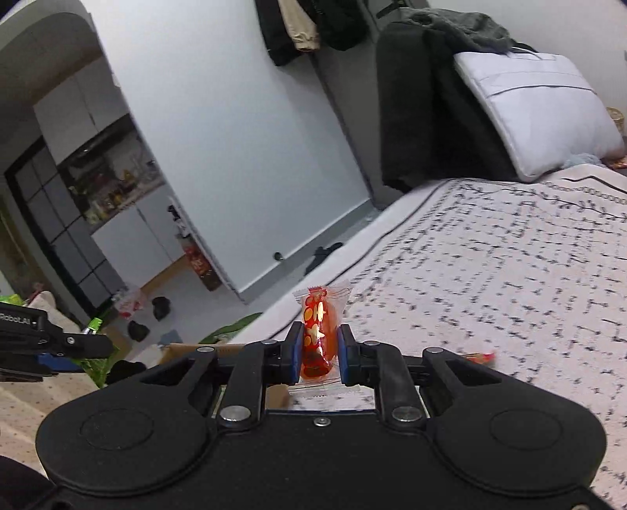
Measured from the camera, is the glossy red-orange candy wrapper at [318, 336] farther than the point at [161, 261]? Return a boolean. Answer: false
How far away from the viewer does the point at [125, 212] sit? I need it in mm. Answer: approx. 1981 mm
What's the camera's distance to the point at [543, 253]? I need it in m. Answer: approx. 0.284 m
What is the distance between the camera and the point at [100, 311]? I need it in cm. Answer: approx. 238.5 cm
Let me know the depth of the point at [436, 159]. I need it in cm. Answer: approx. 51.0 cm
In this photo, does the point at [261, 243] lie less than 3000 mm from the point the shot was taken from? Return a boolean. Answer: true
